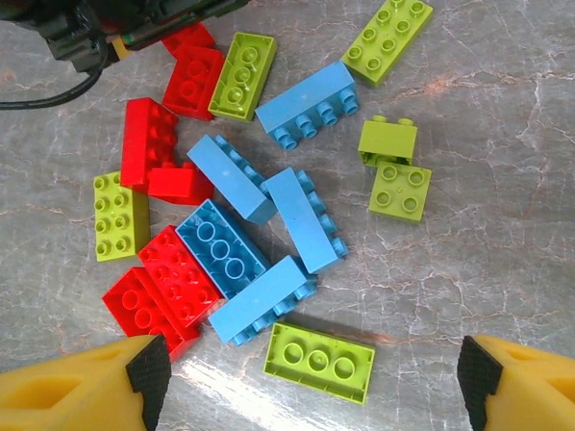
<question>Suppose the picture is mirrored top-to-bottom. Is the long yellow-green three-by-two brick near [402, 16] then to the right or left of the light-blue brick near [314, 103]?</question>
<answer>right</answer>
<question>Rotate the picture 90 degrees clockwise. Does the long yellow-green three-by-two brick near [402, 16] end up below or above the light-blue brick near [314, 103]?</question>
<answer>below</answer>
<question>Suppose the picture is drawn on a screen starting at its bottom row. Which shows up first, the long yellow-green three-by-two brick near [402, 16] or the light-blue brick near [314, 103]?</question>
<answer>the light-blue brick</answer>
